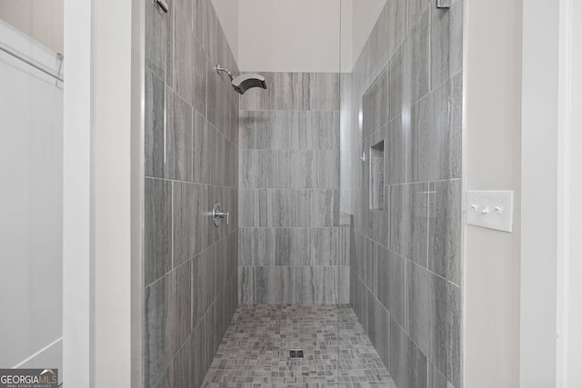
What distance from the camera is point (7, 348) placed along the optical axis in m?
0.74

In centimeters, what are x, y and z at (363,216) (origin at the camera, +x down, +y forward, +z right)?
(10, 142, 30)

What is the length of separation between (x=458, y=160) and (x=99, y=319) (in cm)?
113

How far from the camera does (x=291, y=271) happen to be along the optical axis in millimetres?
2029

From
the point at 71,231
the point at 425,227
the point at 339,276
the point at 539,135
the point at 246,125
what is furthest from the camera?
the point at 246,125

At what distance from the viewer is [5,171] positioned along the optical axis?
2.37 ft

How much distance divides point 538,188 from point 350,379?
3.68 feet

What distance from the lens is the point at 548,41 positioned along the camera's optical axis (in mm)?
704

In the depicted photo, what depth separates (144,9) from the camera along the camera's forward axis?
102 centimetres

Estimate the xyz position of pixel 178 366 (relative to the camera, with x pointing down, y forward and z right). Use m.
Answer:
(0.65, 1.26, -0.42)

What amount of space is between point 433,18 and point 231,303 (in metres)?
1.66

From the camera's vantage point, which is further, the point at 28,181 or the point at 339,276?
the point at 339,276

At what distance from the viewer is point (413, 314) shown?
48.9 inches

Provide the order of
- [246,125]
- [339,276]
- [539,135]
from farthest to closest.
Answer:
[246,125]
[339,276]
[539,135]

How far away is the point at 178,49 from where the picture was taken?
125cm

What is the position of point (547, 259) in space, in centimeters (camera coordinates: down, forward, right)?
(14, 70, 53)

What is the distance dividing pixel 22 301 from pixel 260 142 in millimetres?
1437

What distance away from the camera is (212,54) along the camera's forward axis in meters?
1.71

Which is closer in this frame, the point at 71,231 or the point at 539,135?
the point at 539,135

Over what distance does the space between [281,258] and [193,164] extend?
866 millimetres

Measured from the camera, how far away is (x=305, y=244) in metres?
2.05

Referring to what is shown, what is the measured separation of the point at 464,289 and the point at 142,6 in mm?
1280

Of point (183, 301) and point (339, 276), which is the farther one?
point (339, 276)
